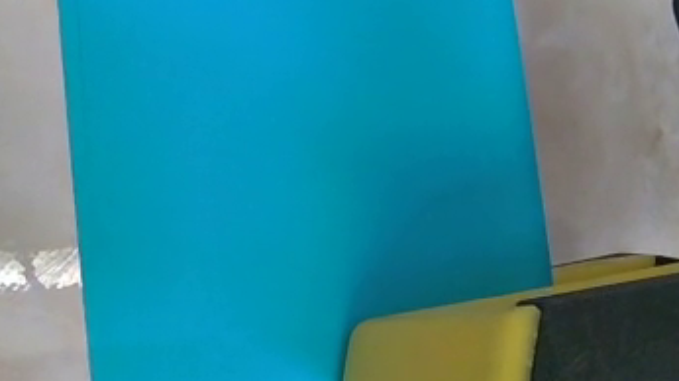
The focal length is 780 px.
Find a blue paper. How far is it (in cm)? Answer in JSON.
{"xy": [305, 162], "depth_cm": 13.9}
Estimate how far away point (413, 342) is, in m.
0.115
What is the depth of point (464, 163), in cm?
13.7
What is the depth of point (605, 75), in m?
0.226
